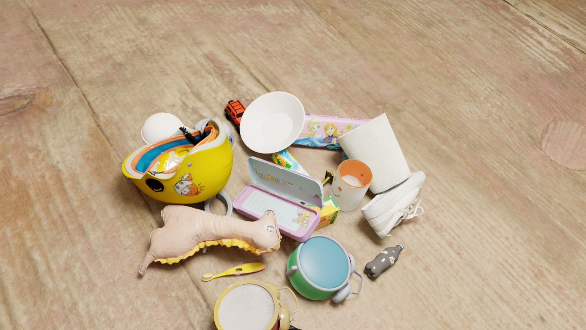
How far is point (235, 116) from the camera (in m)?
1.095
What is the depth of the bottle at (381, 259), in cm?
92.8
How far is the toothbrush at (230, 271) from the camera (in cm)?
86.8
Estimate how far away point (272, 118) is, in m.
1.053
